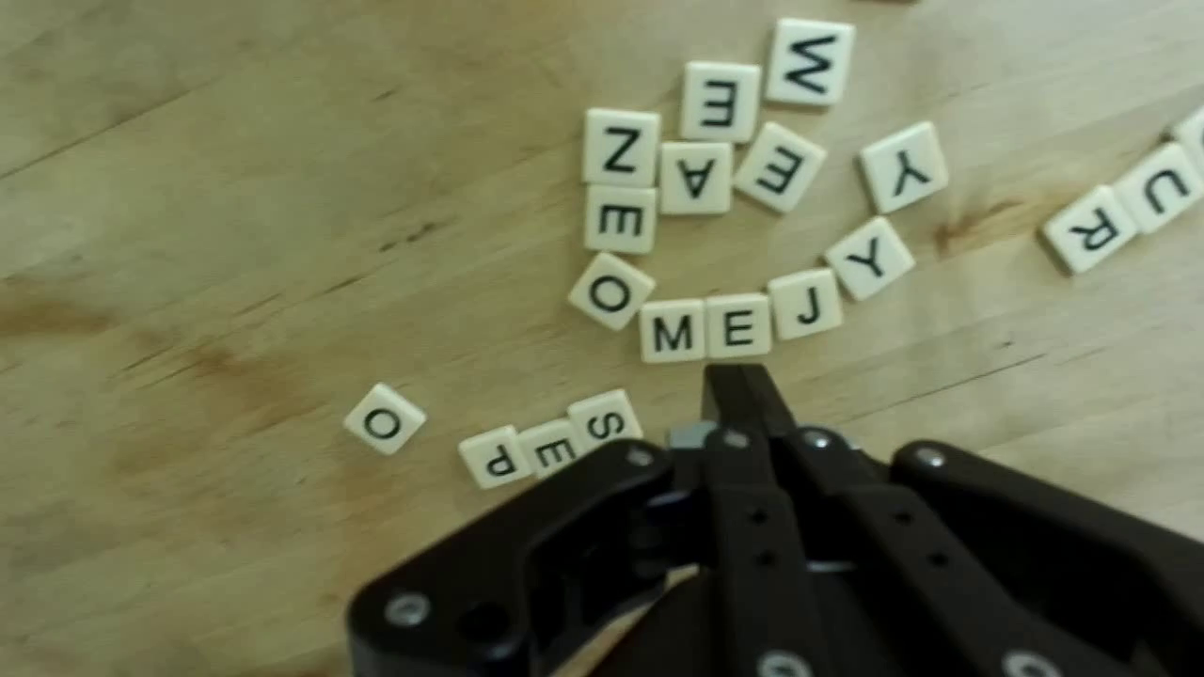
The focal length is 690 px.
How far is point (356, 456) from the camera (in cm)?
22.5
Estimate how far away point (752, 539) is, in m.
0.092
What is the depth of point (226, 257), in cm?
19.5
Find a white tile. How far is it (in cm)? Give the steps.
Position in the image: (784, 161)
Opposite edges: (761, 201), (797, 135)
Apparent size = √((797 − 761)² + (201 − 135)²) = 75 px
Actual size ≈ 1.9 cm
Depth = focal length × actual size ÷ apparent size = 690 × 1.9 ÷ 75 = 17.5 cm
